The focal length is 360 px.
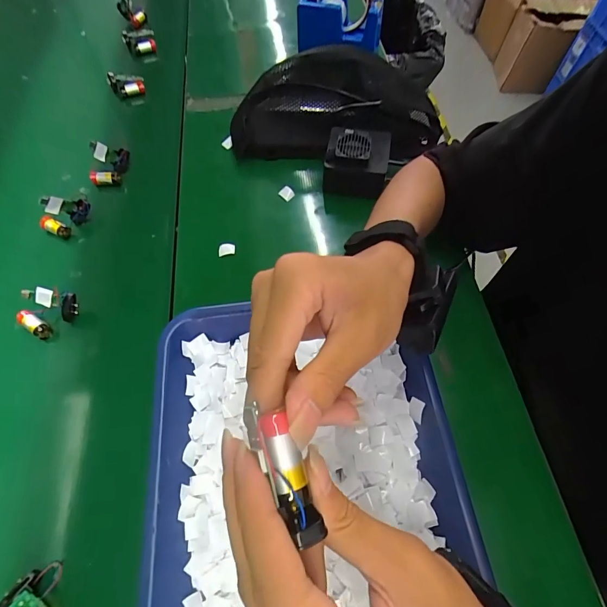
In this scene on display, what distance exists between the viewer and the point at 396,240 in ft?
0.77

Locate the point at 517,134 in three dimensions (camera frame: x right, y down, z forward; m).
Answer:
(0.168, -0.133, 0.282)

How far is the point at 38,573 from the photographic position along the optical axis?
282 mm

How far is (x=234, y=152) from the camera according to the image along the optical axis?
1.633 ft

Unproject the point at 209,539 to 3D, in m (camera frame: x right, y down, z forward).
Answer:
(-0.076, 0.192, 0.291)

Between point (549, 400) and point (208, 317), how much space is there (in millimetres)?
396

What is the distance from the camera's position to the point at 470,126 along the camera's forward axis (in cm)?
230.9

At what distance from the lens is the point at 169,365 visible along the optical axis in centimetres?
34.1

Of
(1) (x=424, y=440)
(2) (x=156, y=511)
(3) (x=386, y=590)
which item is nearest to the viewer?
(3) (x=386, y=590)

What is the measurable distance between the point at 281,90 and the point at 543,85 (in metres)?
1.93

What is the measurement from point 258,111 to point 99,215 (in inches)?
9.99

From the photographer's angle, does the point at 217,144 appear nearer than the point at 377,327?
No

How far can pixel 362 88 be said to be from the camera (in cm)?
50.3

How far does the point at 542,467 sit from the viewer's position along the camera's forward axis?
0.33 m

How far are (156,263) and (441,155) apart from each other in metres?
0.40

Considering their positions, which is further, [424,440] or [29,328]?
[29,328]

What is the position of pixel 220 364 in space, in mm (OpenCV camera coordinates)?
(-83, 61, 360)

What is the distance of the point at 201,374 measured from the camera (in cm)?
35.6

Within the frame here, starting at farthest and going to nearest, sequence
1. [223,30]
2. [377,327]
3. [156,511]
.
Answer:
[223,30]
[156,511]
[377,327]

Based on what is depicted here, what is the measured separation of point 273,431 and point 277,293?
0.188ft

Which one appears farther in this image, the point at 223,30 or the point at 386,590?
the point at 223,30

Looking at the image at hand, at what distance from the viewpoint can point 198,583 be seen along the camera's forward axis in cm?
28.1

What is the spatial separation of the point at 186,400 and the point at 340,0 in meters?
0.63
